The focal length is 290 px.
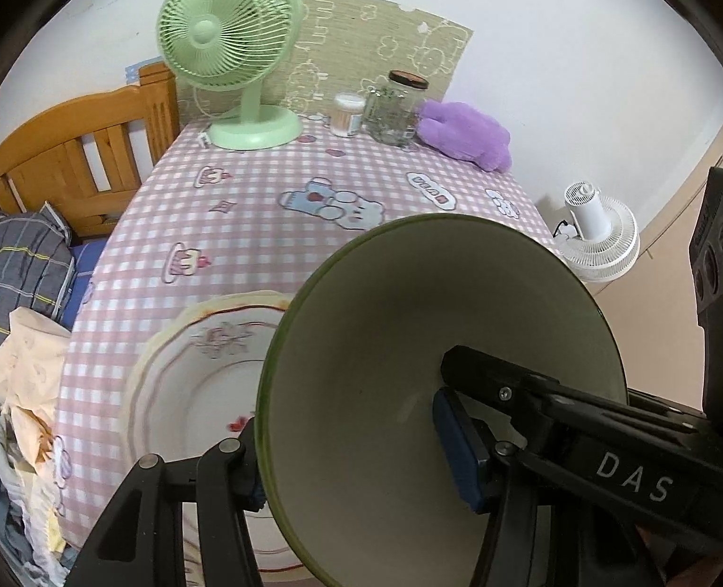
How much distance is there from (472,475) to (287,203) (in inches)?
13.49

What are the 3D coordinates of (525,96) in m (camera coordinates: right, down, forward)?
(0.372, -0.463, 0.474)

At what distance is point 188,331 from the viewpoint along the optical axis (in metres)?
0.186

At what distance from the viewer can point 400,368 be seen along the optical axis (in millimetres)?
115

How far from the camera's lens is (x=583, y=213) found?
0.551 m

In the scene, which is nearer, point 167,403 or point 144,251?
point 167,403

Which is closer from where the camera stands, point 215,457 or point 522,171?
point 215,457

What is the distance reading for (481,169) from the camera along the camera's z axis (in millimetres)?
537

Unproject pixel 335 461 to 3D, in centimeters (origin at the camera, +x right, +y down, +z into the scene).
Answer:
(-0.9, 5.4, 8.3)

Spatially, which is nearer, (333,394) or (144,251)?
(333,394)

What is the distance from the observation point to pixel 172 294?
23.9 centimetres

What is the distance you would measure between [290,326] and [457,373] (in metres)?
0.076

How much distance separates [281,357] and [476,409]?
3.63 inches

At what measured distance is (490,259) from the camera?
105 mm

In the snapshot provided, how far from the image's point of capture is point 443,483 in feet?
0.328

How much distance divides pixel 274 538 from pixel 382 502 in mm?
103

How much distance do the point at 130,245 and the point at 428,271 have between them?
33.4cm

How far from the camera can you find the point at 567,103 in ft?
1.519

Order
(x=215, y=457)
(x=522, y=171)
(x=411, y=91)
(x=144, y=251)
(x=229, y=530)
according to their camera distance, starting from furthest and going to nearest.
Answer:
1. (x=522, y=171)
2. (x=411, y=91)
3. (x=144, y=251)
4. (x=215, y=457)
5. (x=229, y=530)

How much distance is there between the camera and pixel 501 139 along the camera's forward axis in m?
0.499

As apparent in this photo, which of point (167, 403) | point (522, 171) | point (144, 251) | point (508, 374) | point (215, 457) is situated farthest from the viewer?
point (522, 171)

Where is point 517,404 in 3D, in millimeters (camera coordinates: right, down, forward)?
(52, 36, 81)

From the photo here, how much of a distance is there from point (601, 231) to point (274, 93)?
33.31 inches
